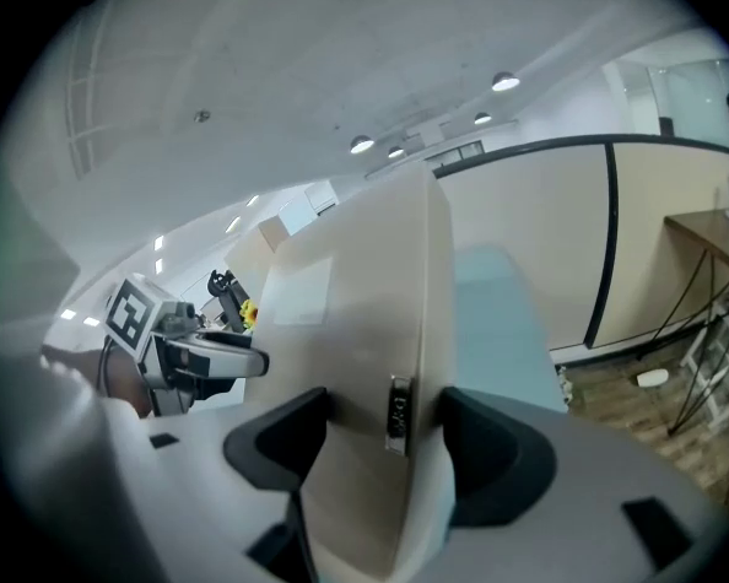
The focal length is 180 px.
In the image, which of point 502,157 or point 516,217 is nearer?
point 502,157

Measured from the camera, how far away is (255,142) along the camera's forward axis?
2.644m

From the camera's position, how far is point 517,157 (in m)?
0.346

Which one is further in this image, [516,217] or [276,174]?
[276,174]

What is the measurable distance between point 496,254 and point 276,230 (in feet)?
1.882

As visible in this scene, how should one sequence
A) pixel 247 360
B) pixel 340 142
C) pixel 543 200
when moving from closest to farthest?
pixel 247 360, pixel 543 200, pixel 340 142

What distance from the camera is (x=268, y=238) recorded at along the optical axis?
0.344 m

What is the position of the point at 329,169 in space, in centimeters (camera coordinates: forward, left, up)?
(451.7, 100.7, 330.6)

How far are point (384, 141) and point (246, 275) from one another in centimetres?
678.9

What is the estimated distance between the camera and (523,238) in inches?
17.77

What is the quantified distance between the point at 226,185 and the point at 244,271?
335.0 cm

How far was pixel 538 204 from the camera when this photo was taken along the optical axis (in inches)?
15.00

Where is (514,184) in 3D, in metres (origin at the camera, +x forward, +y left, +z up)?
(0.388, -0.426, 0.316)

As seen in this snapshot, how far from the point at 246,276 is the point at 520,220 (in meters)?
0.816

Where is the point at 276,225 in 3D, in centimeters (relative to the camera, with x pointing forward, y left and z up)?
(36.9, 18.9, 14.1)

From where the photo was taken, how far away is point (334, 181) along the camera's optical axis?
524.0cm

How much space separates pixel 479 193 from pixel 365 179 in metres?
7.325

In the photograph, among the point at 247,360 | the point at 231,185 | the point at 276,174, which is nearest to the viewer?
the point at 247,360

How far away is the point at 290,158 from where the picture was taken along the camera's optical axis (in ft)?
11.143

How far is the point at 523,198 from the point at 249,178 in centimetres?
397.9

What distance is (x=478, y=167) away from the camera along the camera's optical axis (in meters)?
0.412

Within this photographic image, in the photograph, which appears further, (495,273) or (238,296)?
(238,296)

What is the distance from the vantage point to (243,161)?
2.610m
